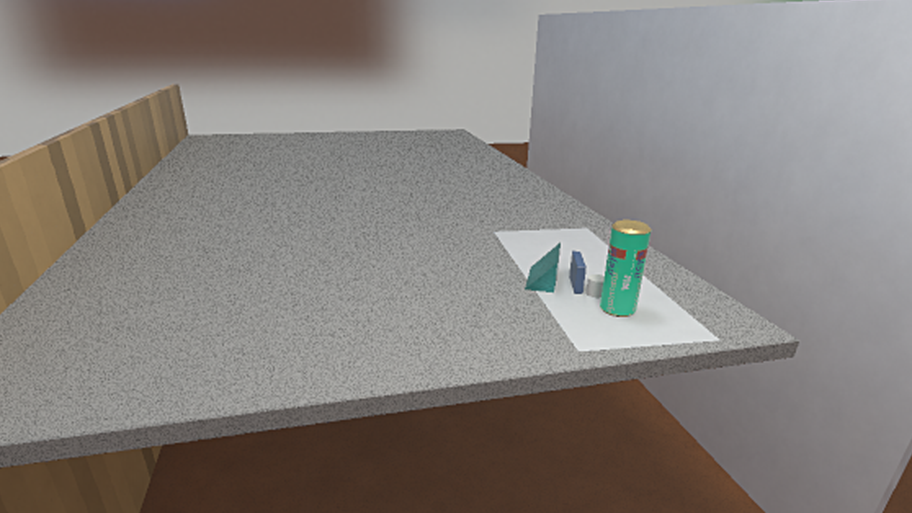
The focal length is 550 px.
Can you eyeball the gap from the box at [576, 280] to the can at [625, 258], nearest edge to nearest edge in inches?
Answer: 1.6 inches
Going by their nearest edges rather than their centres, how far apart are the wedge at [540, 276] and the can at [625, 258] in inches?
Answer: 3.1 inches
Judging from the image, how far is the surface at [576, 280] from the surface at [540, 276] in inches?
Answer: 2.2 inches
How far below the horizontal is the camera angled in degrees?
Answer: 22 degrees
